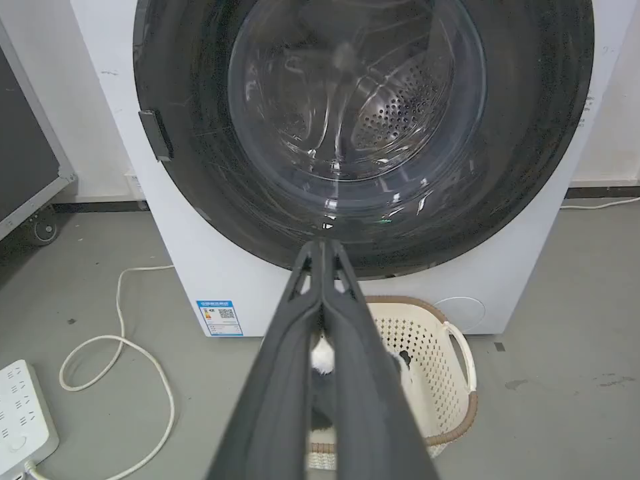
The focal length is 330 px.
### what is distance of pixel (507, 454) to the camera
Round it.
20 inches

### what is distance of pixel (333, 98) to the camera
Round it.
16 inches

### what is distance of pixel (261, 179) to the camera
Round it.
18 inches

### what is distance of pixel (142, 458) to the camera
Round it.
21 inches

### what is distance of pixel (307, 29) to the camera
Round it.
14 inches

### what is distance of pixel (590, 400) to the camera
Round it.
22 inches

